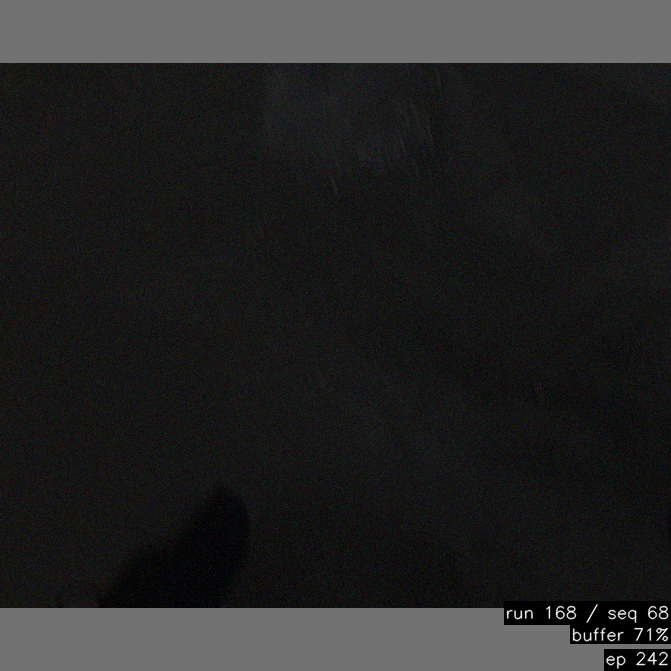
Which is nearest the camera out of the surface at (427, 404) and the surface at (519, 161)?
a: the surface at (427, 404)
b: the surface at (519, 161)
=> a: the surface at (427, 404)
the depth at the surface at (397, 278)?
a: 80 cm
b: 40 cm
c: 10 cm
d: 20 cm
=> d: 20 cm
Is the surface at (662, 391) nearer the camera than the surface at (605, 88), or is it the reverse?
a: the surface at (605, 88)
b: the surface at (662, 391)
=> b: the surface at (662, 391)
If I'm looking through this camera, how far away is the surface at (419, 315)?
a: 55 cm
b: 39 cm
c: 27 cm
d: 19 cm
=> d: 19 cm
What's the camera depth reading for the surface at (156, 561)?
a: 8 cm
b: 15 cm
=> a: 8 cm
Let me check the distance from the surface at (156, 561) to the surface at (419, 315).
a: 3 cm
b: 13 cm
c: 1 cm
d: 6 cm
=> b: 13 cm
